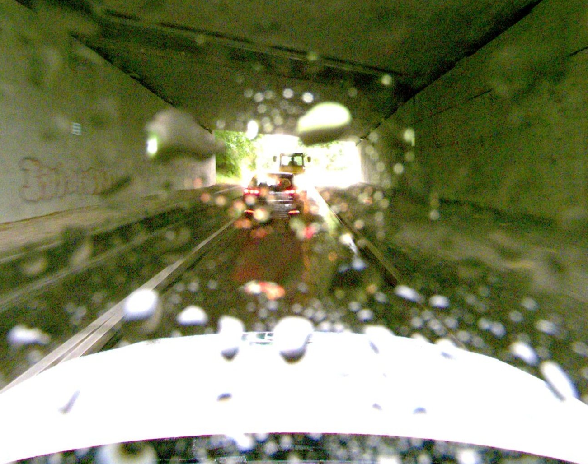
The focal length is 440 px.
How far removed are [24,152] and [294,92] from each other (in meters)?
15.6

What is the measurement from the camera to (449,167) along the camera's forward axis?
728 inches

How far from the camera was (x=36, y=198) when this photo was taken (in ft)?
41.2

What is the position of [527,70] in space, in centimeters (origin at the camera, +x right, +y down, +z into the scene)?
(632, -436, 1179)

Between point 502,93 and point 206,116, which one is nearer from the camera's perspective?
point 502,93

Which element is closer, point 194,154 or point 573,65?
point 573,65

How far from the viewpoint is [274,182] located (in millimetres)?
11305

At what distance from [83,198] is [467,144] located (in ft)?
46.4

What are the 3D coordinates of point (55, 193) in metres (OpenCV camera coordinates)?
(-7.62, -1.21, 13.53)

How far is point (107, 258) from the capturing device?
25.3 ft

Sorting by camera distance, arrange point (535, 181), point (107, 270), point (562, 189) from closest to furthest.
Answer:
1. point (107, 270)
2. point (562, 189)
3. point (535, 181)

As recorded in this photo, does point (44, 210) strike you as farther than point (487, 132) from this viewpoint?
No

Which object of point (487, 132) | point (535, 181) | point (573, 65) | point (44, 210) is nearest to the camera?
point (573, 65)

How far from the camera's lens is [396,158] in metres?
28.3

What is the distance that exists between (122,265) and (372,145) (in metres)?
32.4

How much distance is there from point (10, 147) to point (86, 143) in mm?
4201

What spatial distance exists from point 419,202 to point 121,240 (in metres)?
12.1

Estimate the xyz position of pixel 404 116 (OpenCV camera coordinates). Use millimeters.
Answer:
(6422, -6769, 25478)

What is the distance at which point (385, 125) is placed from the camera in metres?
31.3

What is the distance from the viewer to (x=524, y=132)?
40.0 feet

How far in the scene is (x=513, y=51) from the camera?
10.3 m

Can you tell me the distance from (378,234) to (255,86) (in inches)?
626

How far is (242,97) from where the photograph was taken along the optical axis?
2539 centimetres
